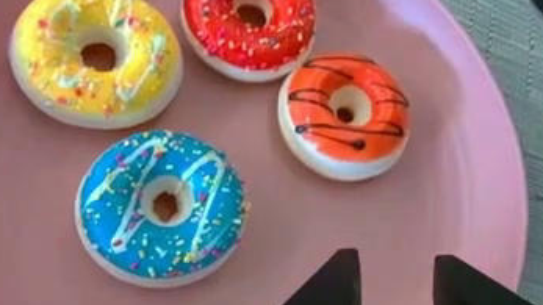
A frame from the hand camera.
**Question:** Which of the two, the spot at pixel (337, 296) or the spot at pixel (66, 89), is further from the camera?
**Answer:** The spot at pixel (66, 89).

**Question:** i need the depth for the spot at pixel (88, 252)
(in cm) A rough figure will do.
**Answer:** About 17 cm.

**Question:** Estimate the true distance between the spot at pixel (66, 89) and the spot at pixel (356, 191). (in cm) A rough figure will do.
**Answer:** About 11 cm.

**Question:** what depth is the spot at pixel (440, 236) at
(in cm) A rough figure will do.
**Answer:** About 19 cm.

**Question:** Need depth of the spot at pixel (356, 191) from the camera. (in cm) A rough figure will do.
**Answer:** About 20 cm.

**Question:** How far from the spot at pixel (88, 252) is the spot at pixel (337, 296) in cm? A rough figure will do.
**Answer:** About 12 cm.

